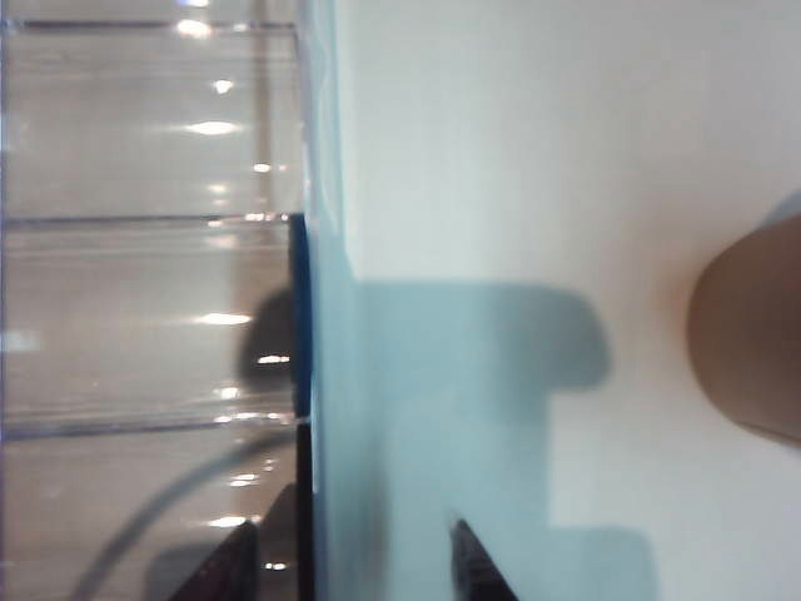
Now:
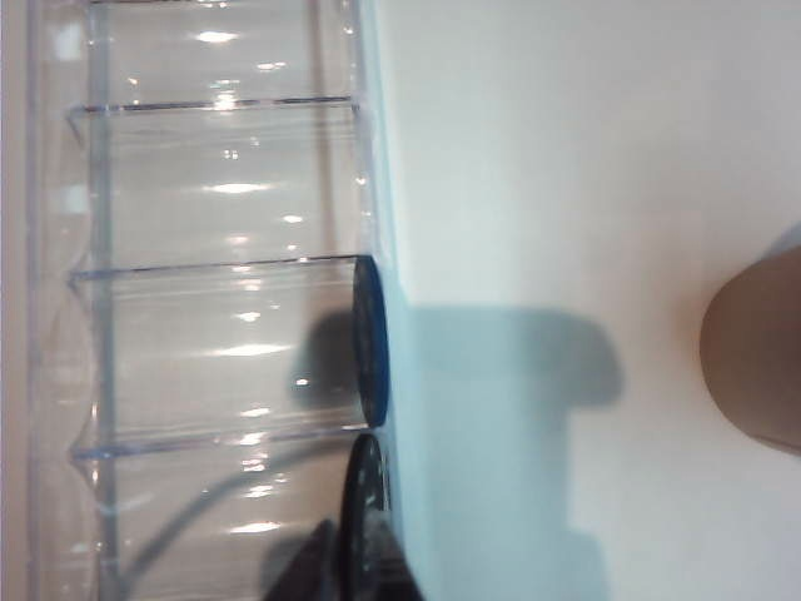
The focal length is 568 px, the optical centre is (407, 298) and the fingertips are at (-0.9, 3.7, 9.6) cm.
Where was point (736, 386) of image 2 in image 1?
[726, 368]
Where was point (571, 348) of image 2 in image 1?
[551, 325]
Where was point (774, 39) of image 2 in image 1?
out of view
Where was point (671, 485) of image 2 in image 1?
[659, 476]
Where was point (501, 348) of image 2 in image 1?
[469, 326]
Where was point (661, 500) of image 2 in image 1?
[648, 492]
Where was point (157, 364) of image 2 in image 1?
[61, 336]
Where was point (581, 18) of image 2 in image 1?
out of view
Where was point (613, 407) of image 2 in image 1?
[599, 390]
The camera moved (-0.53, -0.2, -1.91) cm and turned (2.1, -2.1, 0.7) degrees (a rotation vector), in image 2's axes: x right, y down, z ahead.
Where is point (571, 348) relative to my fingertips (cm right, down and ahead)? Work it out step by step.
In image 1: (551, 325)
Lens distortion: small
With the camera's turn undone = (551, 325) rotated by (-2.1, 2.1, -0.7) degrees = (574, 344)
Shift in y = 344 − 348 = -4 px, too small to triangulate
Depth ≈ 15.3 cm
Right of the camera = (x − centre x) × depth / focal length = (571 − 407) × 15.3 / 568 = 4.4 cm
Down from the camera = (y − centre y) × depth / focal length = (348 − 298) × 15.3 / 568 = 1.3 cm
Offset = (right, down, depth) − fingertips = (4.4, 1.3, 15.3) − (-0.9, 3.7, 9.6) = (5.3, -2.4, 5.7) cm
Would the fingertips close on that exact spot? no
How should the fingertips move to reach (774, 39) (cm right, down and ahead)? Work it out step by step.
In image 1: out of view, so can't triangulate
Depth ≈ 17.1 cm
Right of the camera = (x − centre x) × depth / focal length = (774 − 407) × 17.1 / 568 = 11.0 cm
Down from the camera = (y − centre y) × depth / focal length = (39 − 298) × 17.1 / 568 = -7.8 cm
Offset = (right, down, depth) − fingertips = (11.0, -7.8, 17.1) − (-0.9, 3.7, 9.6) = (11.9, -11.5, 7.5) cm
Would the fingertips close on that exact spot? no
